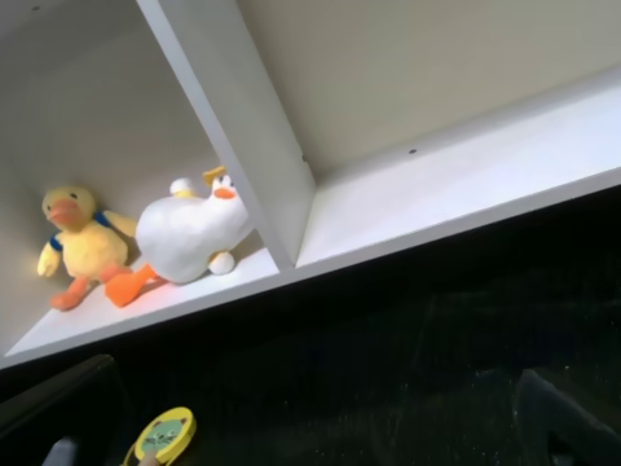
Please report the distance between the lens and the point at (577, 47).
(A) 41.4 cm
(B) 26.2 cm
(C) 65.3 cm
A
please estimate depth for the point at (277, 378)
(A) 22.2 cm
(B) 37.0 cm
B
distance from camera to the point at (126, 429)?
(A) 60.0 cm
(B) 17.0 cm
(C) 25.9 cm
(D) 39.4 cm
D
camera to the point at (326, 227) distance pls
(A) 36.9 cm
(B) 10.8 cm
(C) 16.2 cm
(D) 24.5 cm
A
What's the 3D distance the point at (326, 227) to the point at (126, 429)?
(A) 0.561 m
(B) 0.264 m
B
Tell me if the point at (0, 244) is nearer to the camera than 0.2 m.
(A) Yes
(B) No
B
